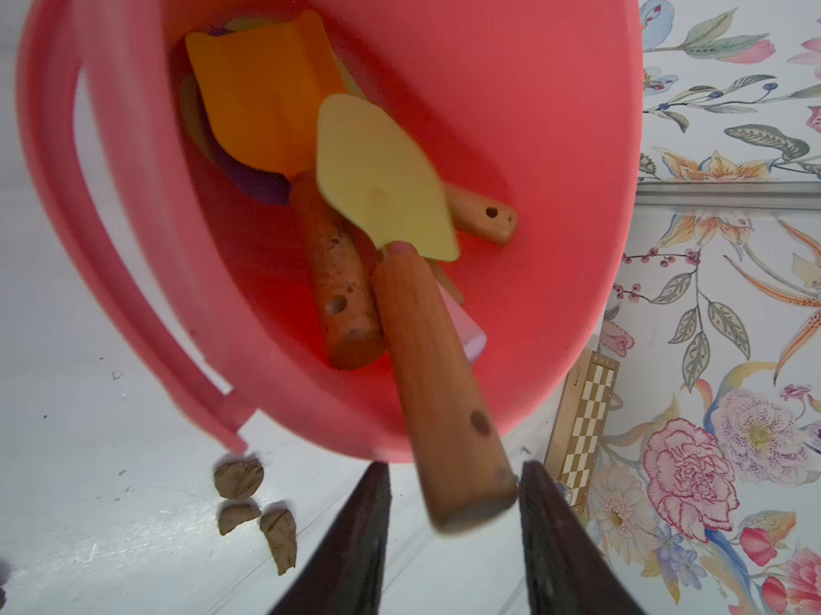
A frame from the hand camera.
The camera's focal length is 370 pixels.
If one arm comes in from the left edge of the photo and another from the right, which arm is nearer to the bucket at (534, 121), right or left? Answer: Right
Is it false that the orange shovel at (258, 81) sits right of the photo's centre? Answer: Yes
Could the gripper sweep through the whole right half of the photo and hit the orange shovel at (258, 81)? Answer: No
